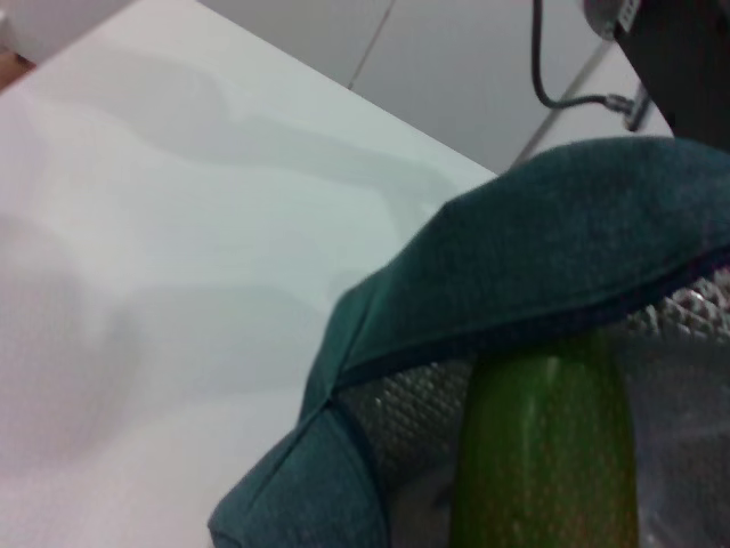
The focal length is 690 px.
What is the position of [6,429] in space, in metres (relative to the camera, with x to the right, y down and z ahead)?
(-0.141, 0.059, 0.268)

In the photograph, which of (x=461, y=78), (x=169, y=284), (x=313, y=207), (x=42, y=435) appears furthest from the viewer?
(x=461, y=78)

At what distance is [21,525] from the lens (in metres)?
0.247

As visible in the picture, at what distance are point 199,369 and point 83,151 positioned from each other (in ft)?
0.528

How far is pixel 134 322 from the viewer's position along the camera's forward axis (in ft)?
1.095

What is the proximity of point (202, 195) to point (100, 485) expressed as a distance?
206 mm

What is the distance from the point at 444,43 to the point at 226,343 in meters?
0.834

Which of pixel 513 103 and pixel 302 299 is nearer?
pixel 302 299

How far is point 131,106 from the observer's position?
457 mm

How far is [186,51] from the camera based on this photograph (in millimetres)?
541

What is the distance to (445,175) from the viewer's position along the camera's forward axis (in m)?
0.627

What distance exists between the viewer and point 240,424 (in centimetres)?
32.3

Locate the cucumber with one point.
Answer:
(546, 458)

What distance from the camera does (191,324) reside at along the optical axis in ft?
1.152

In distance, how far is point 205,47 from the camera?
0.561 meters

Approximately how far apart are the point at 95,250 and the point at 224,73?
0.800 feet

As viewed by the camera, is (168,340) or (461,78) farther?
(461,78)

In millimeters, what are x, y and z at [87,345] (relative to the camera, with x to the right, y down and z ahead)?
(-128, 31, 312)
